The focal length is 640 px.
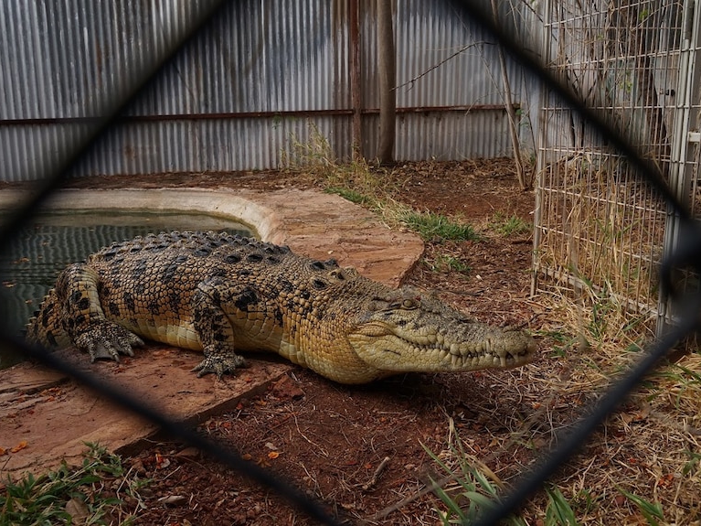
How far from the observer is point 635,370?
112cm

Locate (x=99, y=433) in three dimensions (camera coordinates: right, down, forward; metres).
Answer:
(-0.91, 0.62, 2.31)

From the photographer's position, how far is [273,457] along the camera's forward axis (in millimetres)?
2374

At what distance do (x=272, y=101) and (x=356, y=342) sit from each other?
8314 mm

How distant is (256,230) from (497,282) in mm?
3314

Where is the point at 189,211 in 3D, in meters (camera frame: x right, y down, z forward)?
(-2.13, -0.68, 8.40)

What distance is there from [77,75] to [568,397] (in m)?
9.25

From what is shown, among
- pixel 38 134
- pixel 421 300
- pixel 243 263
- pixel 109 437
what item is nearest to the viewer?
pixel 109 437

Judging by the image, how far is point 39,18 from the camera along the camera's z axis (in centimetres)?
962

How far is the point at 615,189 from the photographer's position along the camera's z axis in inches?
134

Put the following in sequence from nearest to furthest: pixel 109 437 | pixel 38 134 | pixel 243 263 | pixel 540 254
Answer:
1. pixel 109 437
2. pixel 243 263
3. pixel 540 254
4. pixel 38 134

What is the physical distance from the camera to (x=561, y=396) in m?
2.74

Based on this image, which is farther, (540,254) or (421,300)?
(540,254)

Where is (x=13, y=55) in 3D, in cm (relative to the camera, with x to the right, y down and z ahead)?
(-512, -315, 966)

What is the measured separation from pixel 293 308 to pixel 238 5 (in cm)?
246

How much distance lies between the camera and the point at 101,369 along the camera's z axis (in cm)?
310

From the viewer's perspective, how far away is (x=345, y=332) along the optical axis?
9.22 ft

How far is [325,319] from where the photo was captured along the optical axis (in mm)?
2914

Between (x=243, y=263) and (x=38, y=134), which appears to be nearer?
(x=243, y=263)

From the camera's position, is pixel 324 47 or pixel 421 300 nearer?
pixel 421 300

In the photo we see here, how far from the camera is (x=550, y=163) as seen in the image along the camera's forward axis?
13.2 ft

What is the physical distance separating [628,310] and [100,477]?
260 cm

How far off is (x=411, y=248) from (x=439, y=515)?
295cm
